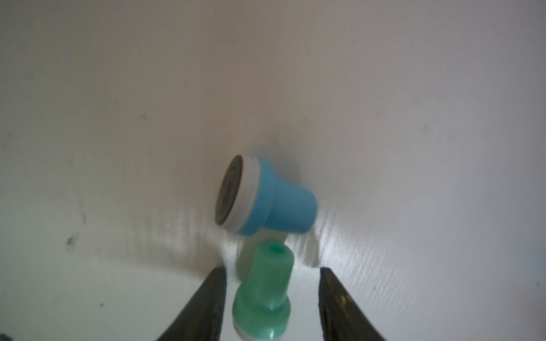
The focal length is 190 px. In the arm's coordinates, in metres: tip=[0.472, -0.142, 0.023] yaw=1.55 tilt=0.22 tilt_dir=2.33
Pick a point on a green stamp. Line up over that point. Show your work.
Green stamp: at (267, 282)
Going straight down, the gripper lands at: (271, 277)
Gap right in the picture ≈ -0.004 m
Gap up in the picture ≈ 0.011 m, ignoring height (the point only appears below the landing spot because of the viewpoint)
Picture right, in the arm's axes = (cos(yaw), sin(yaw)) = (cos(1.55), sin(1.55)) = (0.021, 1.000)
Picture up, in the arm's axes = (-sin(yaw), cos(yaw)) = (-1.000, 0.021)
Move = gap right × picture right + gap up × picture up = -0.004 × (0.021, 1.000) + 0.011 × (-1.000, 0.021) = (-0.011, -0.004) m
New position = tip + move = (0.472, -0.142) + (-0.011, -0.004) = (0.461, -0.146) m
Distance to move = √((-0.011)² + (-0.004)²) = 0.012 m
Lined up before moving (within 0.02 m)? 0.012 < 0.02, so yes
